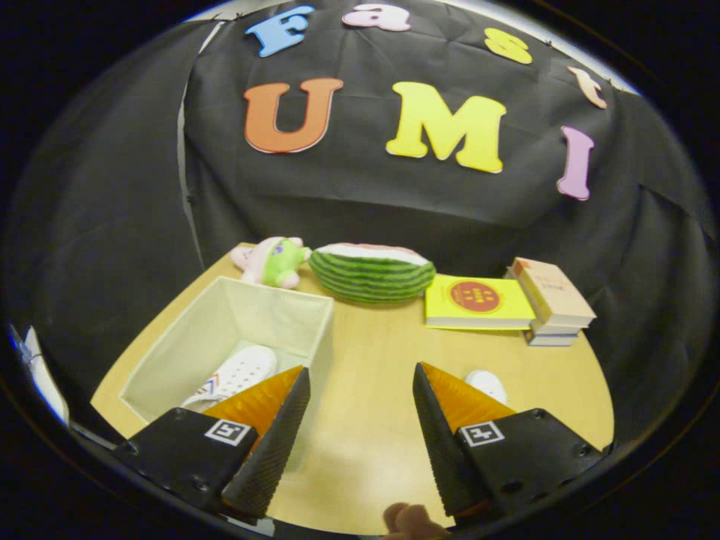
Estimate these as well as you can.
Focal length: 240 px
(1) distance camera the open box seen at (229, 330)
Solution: From where the picture was taken, the open box seen at (229, 330) is about 0.363 meters away.
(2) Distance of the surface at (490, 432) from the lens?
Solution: Looking through the camera, the surface at (490, 432) is about 0.057 meters away.
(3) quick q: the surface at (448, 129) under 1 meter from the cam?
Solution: Yes
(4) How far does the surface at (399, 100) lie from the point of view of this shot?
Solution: From the lens, the surface at (399, 100) is about 0.533 meters away.
